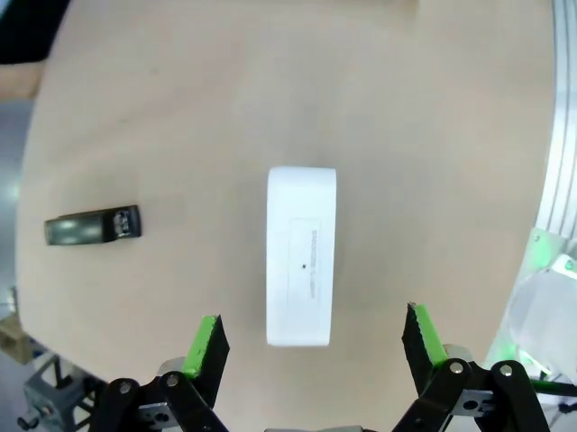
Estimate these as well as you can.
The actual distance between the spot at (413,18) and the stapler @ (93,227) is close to 41 centimetres.
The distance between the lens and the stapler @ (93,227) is 28 centimetres.
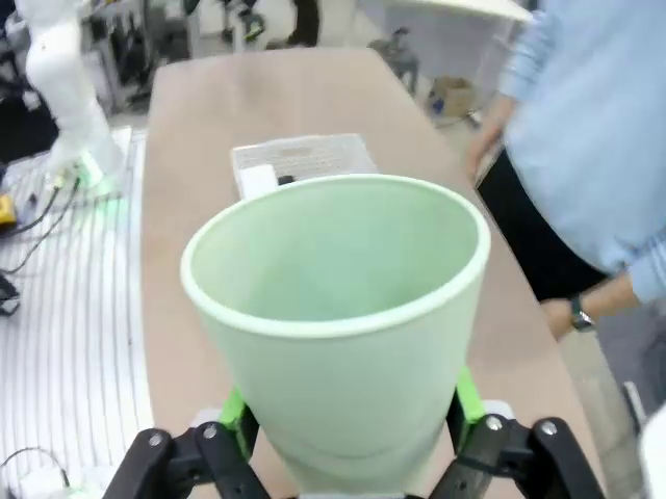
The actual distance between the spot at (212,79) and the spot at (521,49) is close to 67 centimetres.
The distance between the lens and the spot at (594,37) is 39 centimetres.
